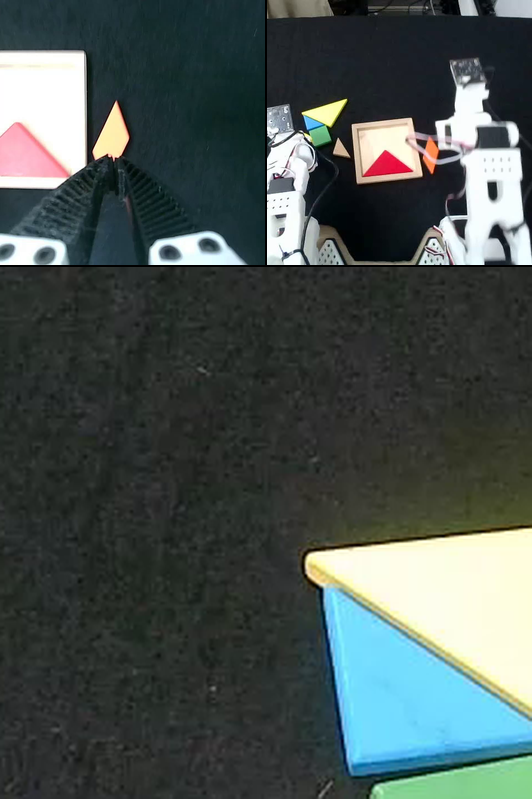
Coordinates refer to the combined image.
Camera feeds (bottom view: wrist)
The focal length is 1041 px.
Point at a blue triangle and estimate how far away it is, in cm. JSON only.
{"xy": [409, 705], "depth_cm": 17.8}
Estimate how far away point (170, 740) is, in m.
0.18
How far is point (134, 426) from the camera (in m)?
0.21
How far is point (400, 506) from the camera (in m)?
0.20
